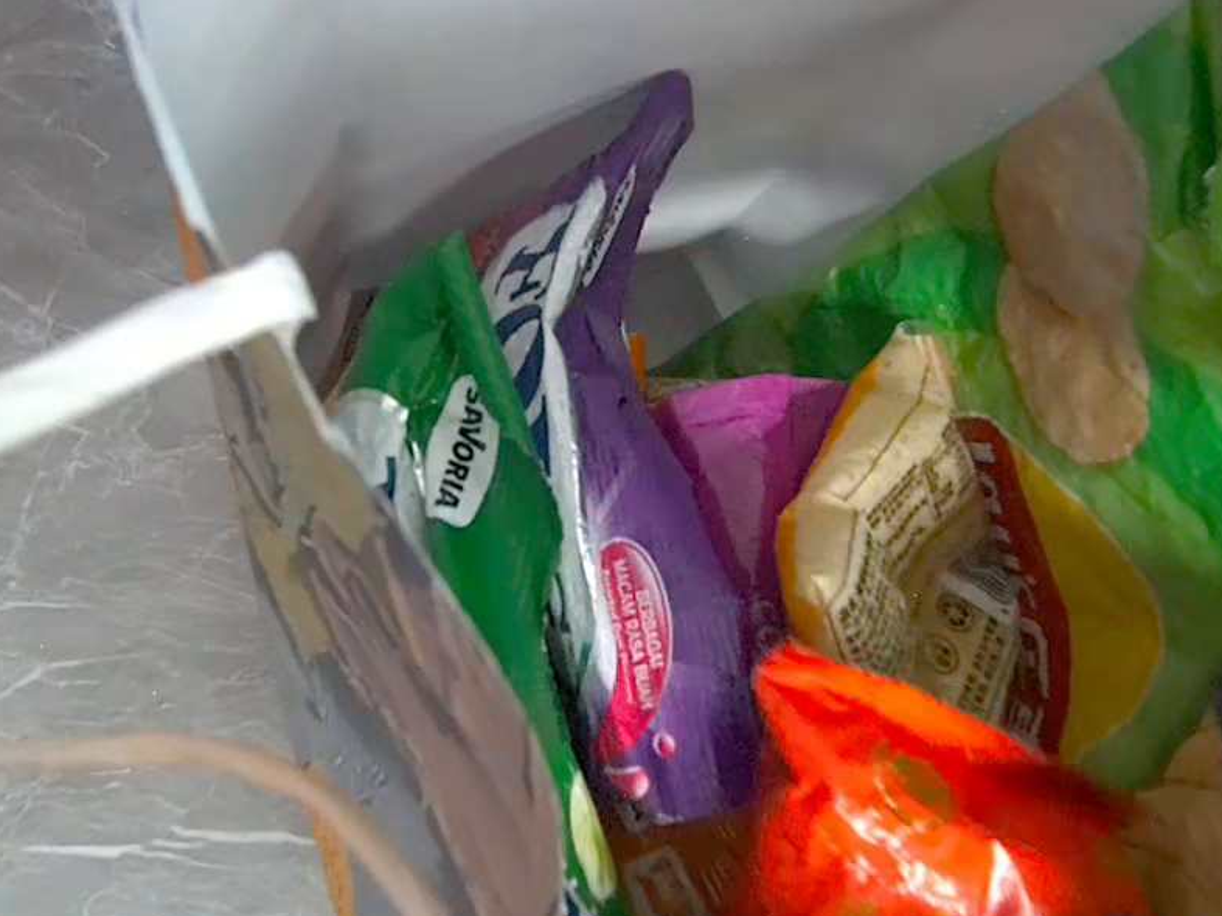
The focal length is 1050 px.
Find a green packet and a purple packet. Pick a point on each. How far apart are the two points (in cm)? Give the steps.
Green packet: at (426, 410), depth ≈ 15.5 cm
Purple packet: at (654, 657), depth ≈ 16.7 cm
Difference in the image plane ≈ 5.1 cm
Depth difference = 16.7 - 15.5 = 1.2 cm
Straight-line distance = √(difference in the image plane² + depth difference²) = √(5.1² + 1.2²) = 5.2 cm
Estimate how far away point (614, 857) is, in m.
0.167
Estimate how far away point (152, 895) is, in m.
0.306
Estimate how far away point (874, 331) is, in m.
0.244
